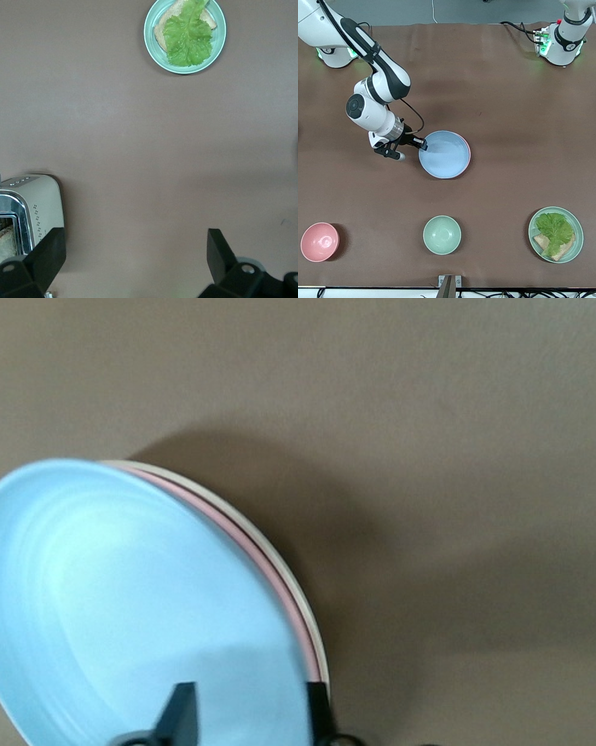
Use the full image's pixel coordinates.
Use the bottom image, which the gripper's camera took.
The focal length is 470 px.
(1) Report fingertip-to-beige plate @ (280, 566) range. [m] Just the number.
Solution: 0.055
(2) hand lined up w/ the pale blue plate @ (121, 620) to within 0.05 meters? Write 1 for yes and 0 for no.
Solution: 0
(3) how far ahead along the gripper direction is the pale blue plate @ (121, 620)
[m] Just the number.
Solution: 0.078
